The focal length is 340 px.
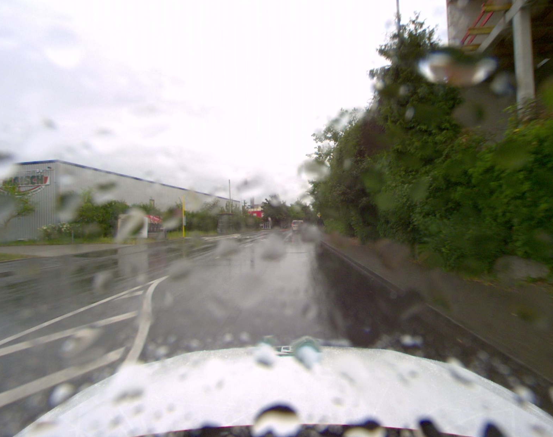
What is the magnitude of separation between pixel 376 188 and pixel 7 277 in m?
12.7

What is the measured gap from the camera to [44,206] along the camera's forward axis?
25.8 metres

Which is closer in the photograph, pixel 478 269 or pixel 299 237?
pixel 478 269

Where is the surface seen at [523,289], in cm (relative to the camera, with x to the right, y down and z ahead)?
(428, 122, 579)

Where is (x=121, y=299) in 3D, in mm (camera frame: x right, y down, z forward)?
(-3051, 1576, 6831)

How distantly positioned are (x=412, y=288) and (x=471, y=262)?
2.19m

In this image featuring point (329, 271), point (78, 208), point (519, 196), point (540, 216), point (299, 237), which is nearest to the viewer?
point (540, 216)

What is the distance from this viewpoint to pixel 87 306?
605 cm

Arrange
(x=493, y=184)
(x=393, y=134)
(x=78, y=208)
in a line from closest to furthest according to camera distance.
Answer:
(x=493, y=184)
(x=393, y=134)
(x=78, y=208)

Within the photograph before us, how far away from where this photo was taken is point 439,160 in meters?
10.00

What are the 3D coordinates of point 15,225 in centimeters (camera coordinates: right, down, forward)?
(-1977, 49, 2644)

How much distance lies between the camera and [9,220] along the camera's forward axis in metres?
24.4

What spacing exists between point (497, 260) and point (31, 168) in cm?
3027

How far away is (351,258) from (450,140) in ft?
16.5

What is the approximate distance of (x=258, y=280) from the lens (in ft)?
27.7

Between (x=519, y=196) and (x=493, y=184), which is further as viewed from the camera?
(x=493, y=184)

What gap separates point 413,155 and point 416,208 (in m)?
2.27

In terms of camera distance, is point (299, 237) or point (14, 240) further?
point (299, 237)

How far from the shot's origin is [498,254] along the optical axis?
707 cm

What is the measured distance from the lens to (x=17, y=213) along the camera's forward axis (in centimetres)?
2518

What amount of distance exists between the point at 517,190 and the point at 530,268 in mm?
1656

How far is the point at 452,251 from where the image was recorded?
7992 millimetres

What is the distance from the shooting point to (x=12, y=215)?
24173 millimetres
